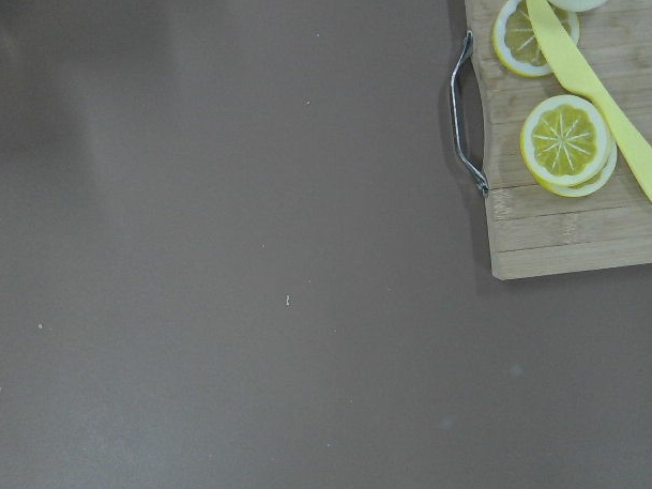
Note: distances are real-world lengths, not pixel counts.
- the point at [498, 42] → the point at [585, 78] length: 6.2 cm
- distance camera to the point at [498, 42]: 33.7 cm
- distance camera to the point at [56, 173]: 37.0 cm
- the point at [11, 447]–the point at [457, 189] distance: 39.4 cm
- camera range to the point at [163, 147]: 36.7 cm
